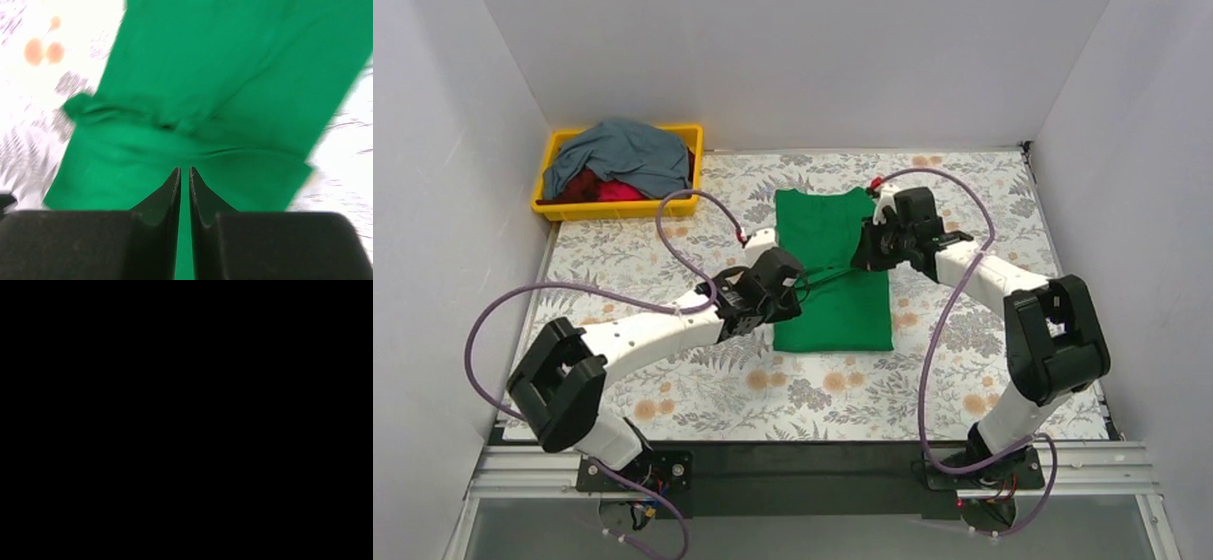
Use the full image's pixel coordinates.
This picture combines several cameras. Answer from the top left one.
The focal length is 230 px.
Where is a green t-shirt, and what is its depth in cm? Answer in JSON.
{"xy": [233, 87], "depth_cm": 20.8}
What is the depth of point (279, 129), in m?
0.20
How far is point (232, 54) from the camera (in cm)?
20.6
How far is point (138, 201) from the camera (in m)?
0.24
